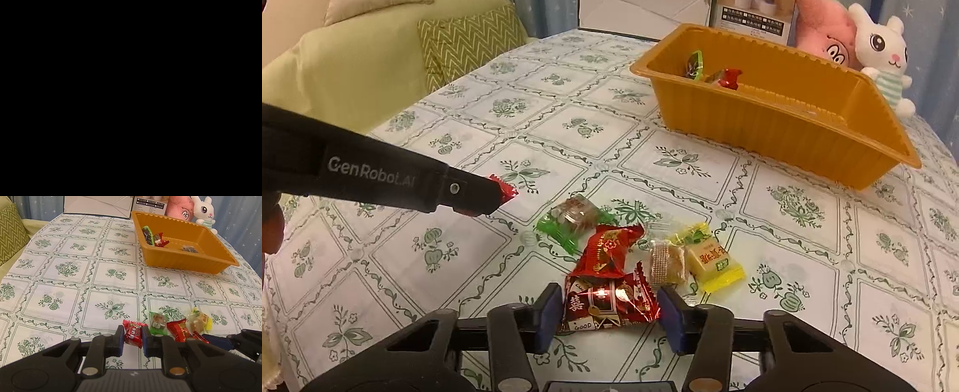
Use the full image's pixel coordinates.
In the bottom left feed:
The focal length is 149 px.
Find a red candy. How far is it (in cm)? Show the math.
Location: (133, 333)
Edge pixels: (129, 344), (135, 321)
Span in the image = √((135 - 129)² + (344 - 321)²) = 24 px
Actual span ≈ 2.4 cm
Depth = focal length × actual span / span in the image = 149 × 2.4 / 24 = 14.9 cm
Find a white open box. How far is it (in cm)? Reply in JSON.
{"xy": [98, 201], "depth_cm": 46.8}
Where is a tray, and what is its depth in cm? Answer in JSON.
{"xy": [187, 266], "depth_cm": 33.3}
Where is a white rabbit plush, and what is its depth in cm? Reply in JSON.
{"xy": [205, 211], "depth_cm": 49.2}
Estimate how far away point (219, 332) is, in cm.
23.2
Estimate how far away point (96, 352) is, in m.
0.077
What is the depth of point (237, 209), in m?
0.640
